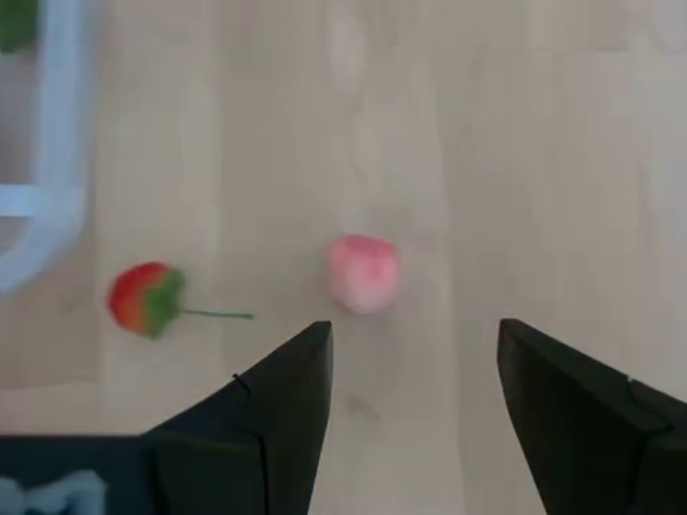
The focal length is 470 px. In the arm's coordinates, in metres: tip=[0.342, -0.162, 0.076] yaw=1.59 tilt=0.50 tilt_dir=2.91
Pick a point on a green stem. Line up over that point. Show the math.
Green stem: at (191, 312)
Going straight down, the gripper lands at: (365, 330)
Gap right in the image ≈ -0.069 m
Gap up in the image ≈ 0.007 m
Image right, in the arm's axes = (cos(yaw), sin(yaw)) = (cos(1.59), sin(1.59)) = (-0.019, 1.000)
Image up, in the arm's axes = (-sin(yaw), cos(yaw)) = (-1.000, -0.019)
Move = gap right * image right + gap up * image up = -0.069 * (-0.019, 1.000) + 0.007 * (-1.000, -0.019) = (-0.006, -0.069) m
New position = tip + move = (0.342, -0.162) + (-0.006, -0.069) = (0.336, -0.231) m
Length of the move = sqrt((-0.006)^2 + (-0.069)^2) = 0.069 m
Already lined up (within 0.02 m)? 0.069 >= 0.02, so no
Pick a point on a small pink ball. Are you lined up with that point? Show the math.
Small pink ball: at (362, 255)
Going straight down, the gripper lands at: (365, 330)
Gap right in the image ≈ -0.003 m
Gap up in the image ≈ 0.028 m
Image right, in the arm's axes = (cos(yaw), sin(yaw)) = (cos(1.59), sin(1.59)) = (-0.019, 1.000)
Image up, in the arm's axes = (-sin(yaw), cos(yaw)) = (-1.000, -0.019)
Move = gap right * image right + gap up * image up = -0.003 * (-0.019, 1.000) + 0.028 * (-1.000, -0.019) = (-0.028, -0.004) m
New position = tip + move = (0.342, -0.162) + (-0.028, -0.004) = (0.314, -0.166) m
Length of the move = sqrt((-0.028)^2 + (-0.004)^2) = 0.028 m
Lined up (within 0.02 m)? 0.028 >= 0.02, so no
